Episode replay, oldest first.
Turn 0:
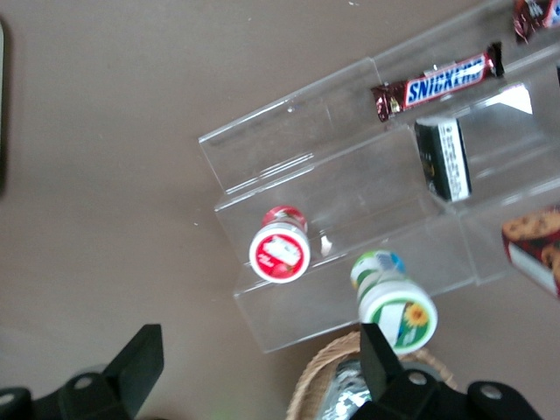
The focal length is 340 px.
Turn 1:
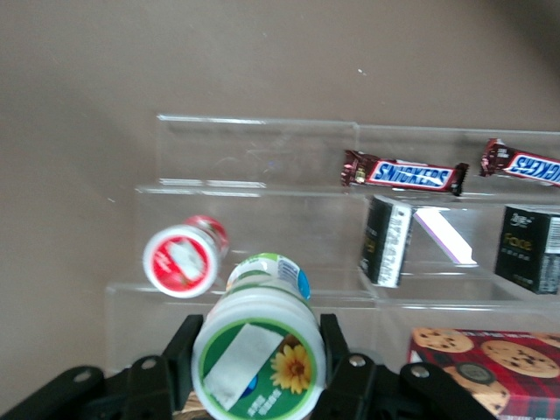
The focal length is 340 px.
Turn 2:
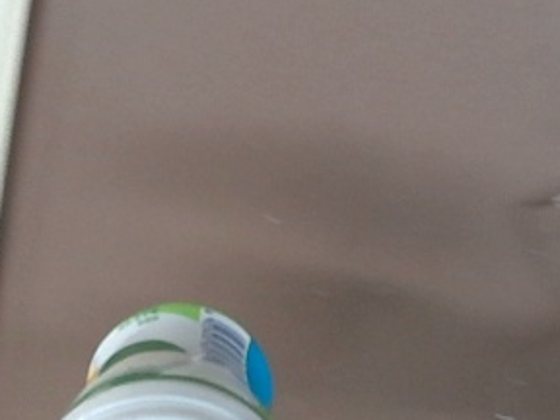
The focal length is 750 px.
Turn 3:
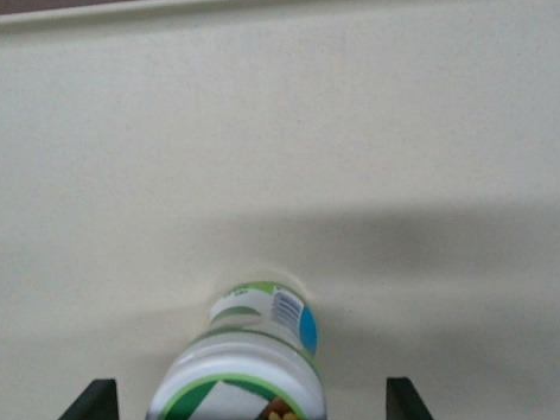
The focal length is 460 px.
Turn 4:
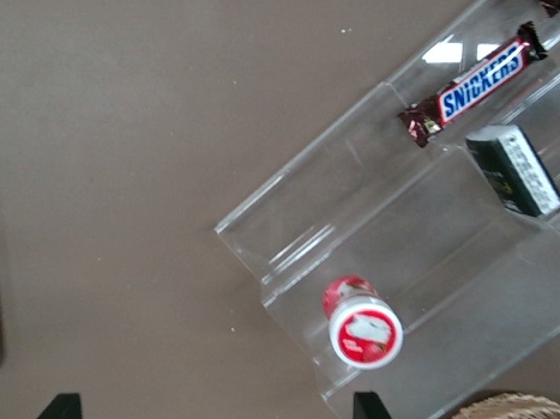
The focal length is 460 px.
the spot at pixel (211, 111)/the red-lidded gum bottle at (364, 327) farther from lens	the spot at pixel (211, 111)
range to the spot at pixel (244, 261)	522 mm
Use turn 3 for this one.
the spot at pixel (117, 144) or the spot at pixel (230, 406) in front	the spot at pixel (230, 406)
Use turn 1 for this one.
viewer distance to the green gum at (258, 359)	131 mm
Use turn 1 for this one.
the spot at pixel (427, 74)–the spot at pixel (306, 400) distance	409 mm
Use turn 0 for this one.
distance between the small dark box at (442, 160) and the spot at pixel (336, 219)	130 mm
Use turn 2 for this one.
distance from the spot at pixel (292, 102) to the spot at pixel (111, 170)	93 mm
